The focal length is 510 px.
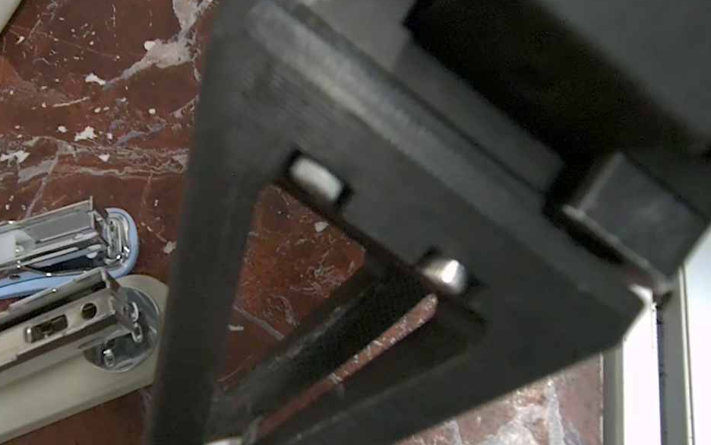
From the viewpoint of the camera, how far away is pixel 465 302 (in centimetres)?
7.7

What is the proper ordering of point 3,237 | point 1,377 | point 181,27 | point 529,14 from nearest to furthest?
1. point 529,14
2. point 1,377
3. point 3,237
4. point 181,27

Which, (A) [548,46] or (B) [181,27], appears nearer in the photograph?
(A) [548,46]

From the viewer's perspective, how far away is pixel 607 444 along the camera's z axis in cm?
16.9

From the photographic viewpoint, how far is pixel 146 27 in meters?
0.234

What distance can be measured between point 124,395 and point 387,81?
0.144 metres

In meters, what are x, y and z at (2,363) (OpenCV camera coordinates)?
(-0.106, 0.039, 0.133)

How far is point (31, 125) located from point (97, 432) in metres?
0.131

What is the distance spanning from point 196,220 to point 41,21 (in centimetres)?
23.0

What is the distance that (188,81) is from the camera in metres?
0.221

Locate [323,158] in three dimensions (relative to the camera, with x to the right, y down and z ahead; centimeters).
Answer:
(-0.5, -0.7, 6.7)

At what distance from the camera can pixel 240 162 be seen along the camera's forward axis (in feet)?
0.214

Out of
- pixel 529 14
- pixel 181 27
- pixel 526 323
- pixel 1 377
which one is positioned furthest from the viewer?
pixel 181 27

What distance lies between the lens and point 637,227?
0.225 ft

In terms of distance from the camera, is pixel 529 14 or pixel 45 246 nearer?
pixel 529 14

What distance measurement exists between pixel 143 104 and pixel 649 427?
212mm

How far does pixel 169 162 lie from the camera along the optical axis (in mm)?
202

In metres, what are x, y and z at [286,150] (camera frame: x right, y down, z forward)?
(-0.009, -0.008, 0.065)

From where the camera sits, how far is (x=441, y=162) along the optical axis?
66 millimetres

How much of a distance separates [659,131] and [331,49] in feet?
0.111

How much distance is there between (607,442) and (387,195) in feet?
0.453

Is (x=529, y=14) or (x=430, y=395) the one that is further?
(x=430, y=395)

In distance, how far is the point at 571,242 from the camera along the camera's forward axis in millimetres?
72
